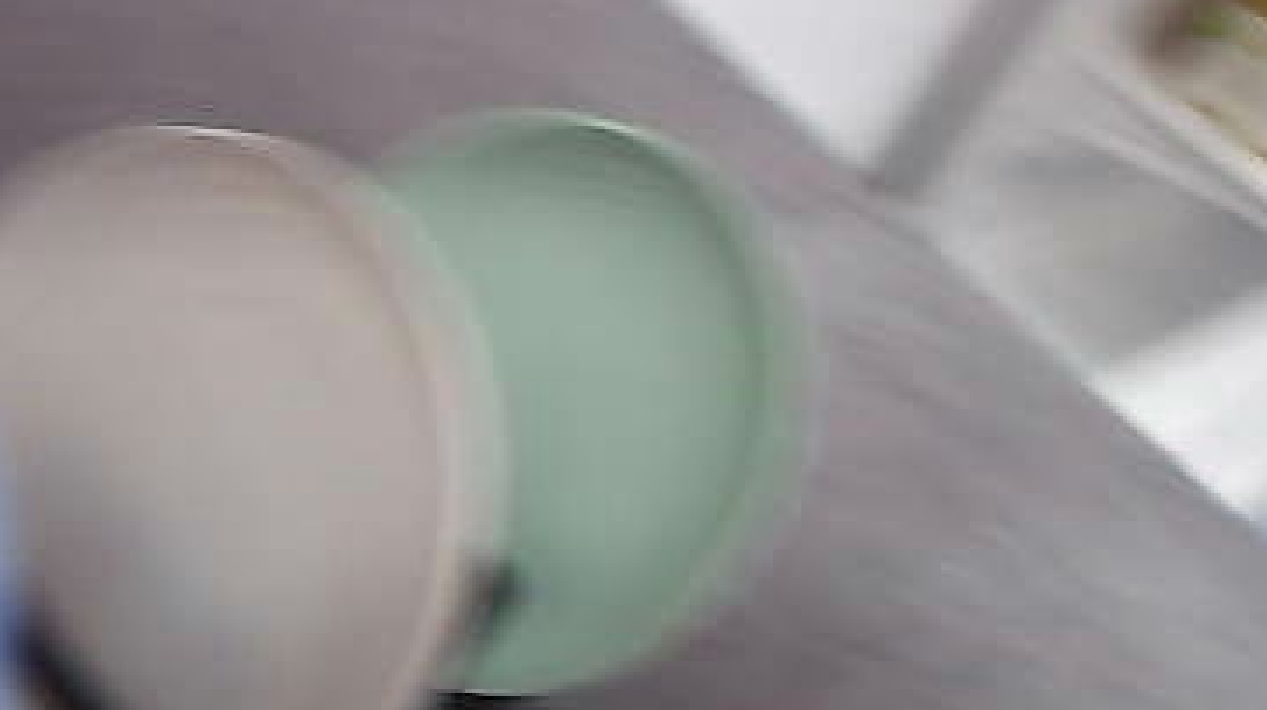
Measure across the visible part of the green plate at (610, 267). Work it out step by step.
Real size ≈ 19.0 cm
Edge pixels: (574, 117), (648, 651)
Size in pixels = √((648 - 574)² + (651 - 117)²) = 539 px
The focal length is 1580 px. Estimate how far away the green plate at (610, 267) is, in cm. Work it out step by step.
Distance = focal length × real size / size in pixels = 1580 × 19.0 / 539 = 55.7 cm
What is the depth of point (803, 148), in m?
1.107
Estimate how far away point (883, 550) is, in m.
0.787
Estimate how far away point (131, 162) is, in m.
0.456
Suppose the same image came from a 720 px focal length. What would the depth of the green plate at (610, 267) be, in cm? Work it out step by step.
Distance = focal length × real size / size in pixels = 720 × 19.0 / 539 = 25.4 cm
